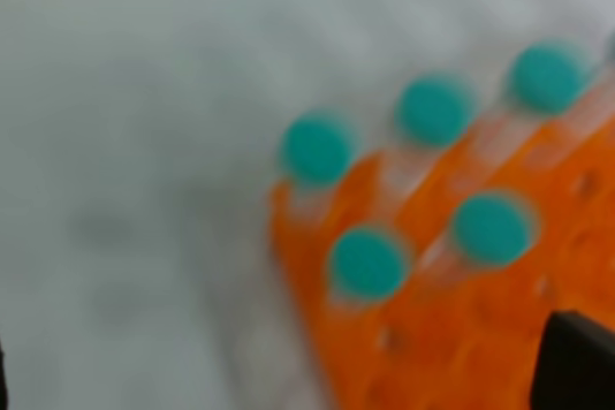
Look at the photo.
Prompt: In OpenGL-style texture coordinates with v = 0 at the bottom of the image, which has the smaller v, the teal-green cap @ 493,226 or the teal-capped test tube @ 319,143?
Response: the teal-green cap

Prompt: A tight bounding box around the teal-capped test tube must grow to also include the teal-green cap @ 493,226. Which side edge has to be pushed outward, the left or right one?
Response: right

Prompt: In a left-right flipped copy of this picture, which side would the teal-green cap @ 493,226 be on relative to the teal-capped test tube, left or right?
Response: left

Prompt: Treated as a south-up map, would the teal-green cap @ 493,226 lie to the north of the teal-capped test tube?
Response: yes

